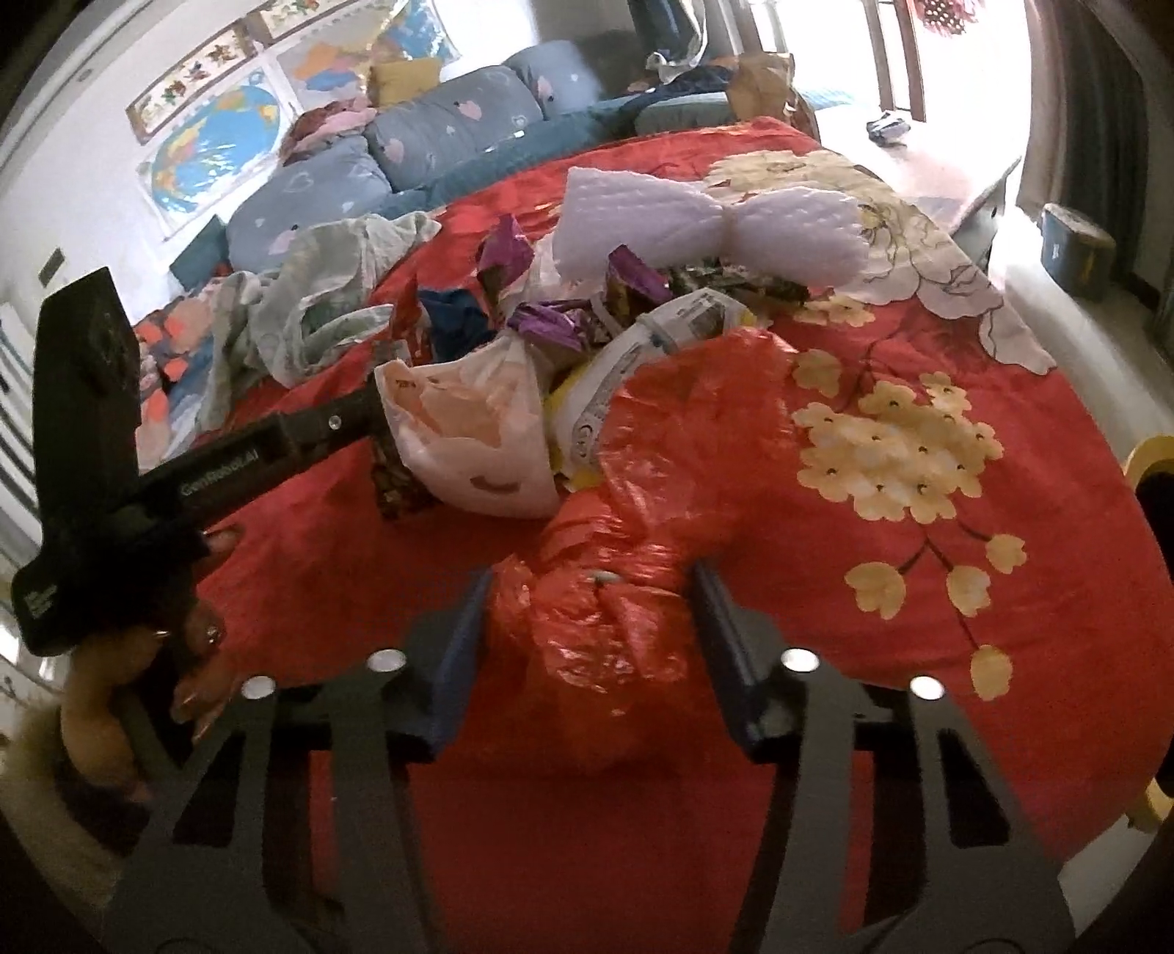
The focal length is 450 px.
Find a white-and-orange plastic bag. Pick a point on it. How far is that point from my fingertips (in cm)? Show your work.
Where the fingertips would meet: at (591, 591), depth ~ 12.9 cm
White-and-orange plastic bag: at (470, 434), depth ~ 15.5 cm
Ahead = object depth - fingertip depth = 15.5 - 12.9 = 2.6 cm
Right of the fingertips ~ -4.2 cm
Down from the fingertips ~ -4.8 cm
Total distance = sqrt(ahead**2 + right**2 + down**2) = sqrt(2.6**2 + (-4.2)**2 + (-4.8)**2) = 6.9 cm
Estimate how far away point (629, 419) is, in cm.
13.8
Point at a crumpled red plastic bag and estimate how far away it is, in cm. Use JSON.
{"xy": [624, 573], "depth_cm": 11.1}
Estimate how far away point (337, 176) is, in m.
1.767
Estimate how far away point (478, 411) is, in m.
0.158
